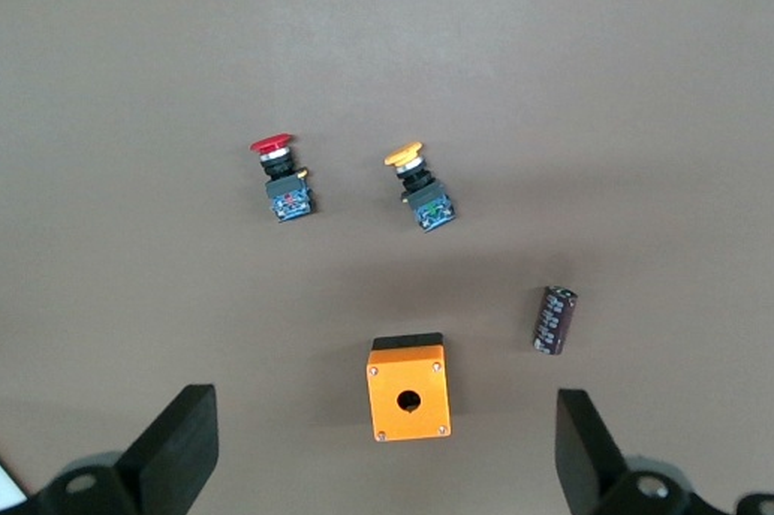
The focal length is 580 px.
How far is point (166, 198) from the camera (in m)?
0.568
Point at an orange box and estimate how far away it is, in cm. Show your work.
Position in the image: (407, 363)
Opposite edges: (403, 335), (412, 439)
Apparent size = sqrt((412 - 403)^2 + (439 - 335)^2) = 104 px
Physical size ≈ 9.8 cm
Distance = focal length * physical size / apparent size = 580 * 9.8 / 104 = 54.7 cm
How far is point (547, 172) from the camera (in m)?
0.561
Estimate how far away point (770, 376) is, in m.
0.594
